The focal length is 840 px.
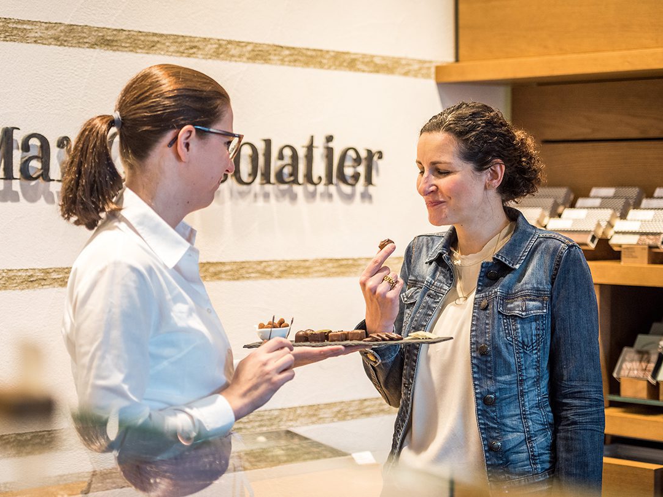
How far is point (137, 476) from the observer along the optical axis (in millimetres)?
1108

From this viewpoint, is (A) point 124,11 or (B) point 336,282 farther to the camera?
(B) point 336,282

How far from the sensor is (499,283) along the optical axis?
2198 mm

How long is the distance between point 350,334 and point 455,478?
883 mm

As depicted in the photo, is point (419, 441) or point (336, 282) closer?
point (419, 441)

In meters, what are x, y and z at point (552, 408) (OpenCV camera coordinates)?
(0.56, 0.41, 2.16)

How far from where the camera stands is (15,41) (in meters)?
2.83

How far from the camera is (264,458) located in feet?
4.01

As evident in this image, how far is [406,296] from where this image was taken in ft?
7.90

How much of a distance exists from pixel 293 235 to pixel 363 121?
619 mm

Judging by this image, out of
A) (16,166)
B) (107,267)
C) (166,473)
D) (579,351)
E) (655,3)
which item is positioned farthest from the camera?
(655,3)

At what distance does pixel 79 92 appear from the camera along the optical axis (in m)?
2.99

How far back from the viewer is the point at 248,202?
3.41 m

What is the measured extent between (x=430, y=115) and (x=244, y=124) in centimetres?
95

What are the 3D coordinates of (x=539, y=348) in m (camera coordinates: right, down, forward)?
(0.52, 0.25, 2.13)

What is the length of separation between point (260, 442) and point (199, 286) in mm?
368

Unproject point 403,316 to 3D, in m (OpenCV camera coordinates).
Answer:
(0.20, 0.19, 2.39)

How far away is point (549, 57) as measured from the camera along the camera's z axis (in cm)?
354

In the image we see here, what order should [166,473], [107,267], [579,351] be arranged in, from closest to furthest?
[166,473], [107,267], [579,351]

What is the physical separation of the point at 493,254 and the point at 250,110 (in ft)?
4.94

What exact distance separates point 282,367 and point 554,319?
0.90 metres

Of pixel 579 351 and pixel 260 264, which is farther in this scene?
pixel 260 264

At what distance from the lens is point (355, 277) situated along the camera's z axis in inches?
147
